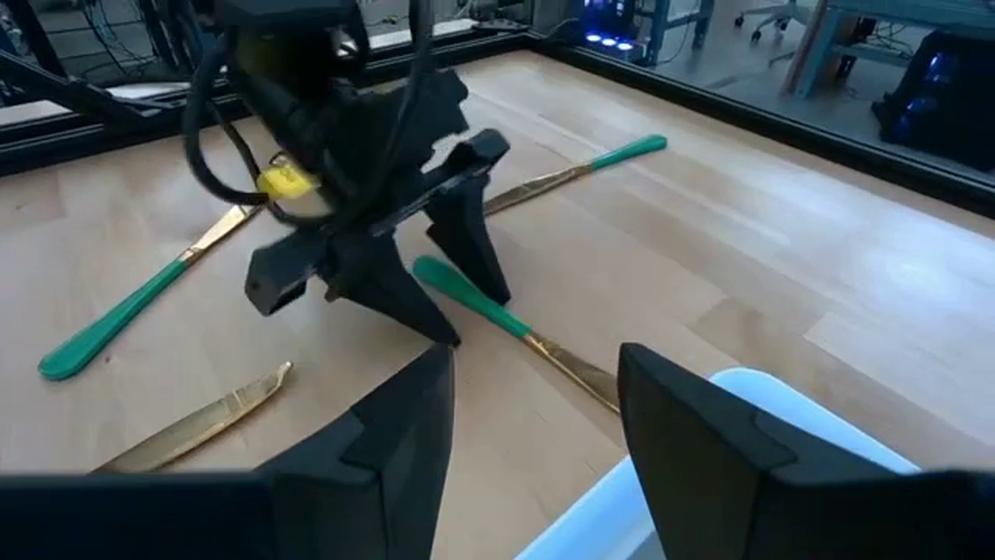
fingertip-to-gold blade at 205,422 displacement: left: 6.2 inches; down: 4.0 inches; forward: 4.6 inches
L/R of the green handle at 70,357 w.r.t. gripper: left
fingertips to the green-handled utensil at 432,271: 9.5 inches
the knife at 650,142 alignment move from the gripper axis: right: 5.4 inches; up: 0.3 inches
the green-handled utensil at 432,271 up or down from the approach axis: down
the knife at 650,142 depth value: 19.3 inches
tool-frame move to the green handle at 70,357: left: 9.9 inches; down: 3.3 inches; forward: 6.0 inches
